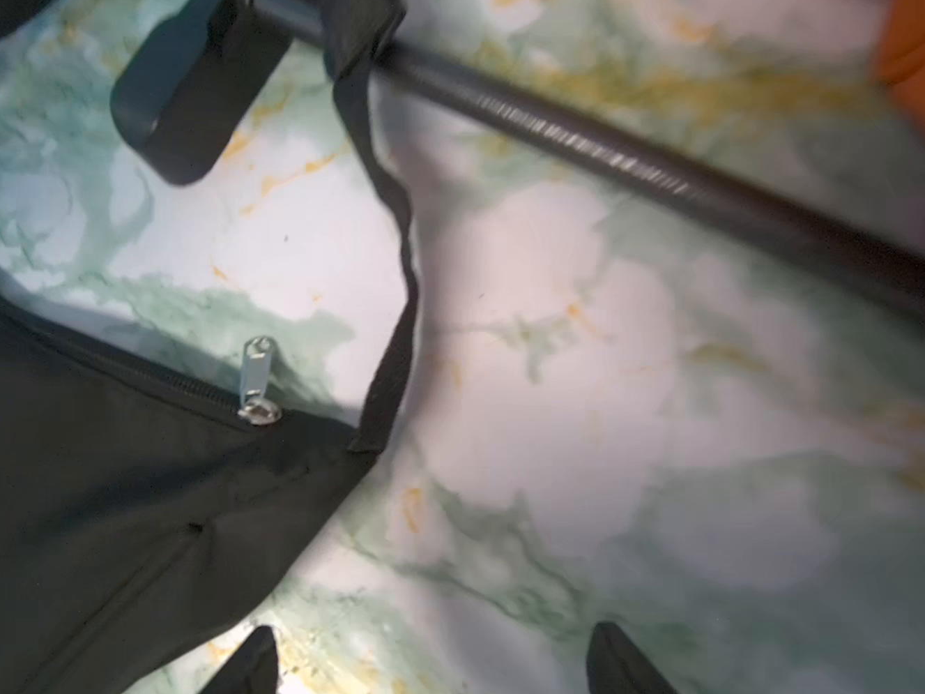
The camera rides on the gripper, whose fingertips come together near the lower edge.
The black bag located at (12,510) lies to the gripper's left.
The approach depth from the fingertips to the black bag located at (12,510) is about 55 mm.
